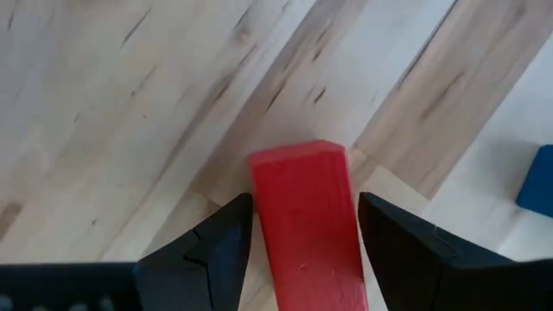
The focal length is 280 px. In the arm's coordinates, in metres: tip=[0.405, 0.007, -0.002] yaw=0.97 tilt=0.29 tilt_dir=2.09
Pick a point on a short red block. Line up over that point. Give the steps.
Short red block: pixel (301, 187)
Going straight down, the gripper lands at: (309, 203)
Gap right in the image ≈ -0.008 m
Gap up in the image ≈ 0.012 m
Image right, in the arm's axes = (cos(yaw), sin(yaw)) = (cos(0.97), sin(0.97)) = (0.565, 0.825)
Image up, in the arm's axes = (-sin(yaw), cos(yaw)) = (-0.825, 0.565)
Move = gap right · image right + gap up · image up = -0.008 · (0.565, 0.825) + 0.012 · (-0.825, 0.565) = (-0.014, 0.000) m
New position = tip + move = (0.405, 0.007) + (-0.014, 0.000) = (0.391, 0.007) m
Distance to move = √((-0.014)² + 0.000²) = 0.014 m
Lined up before the move (within 0.02 m)? 0.014 < 0.02, so yes
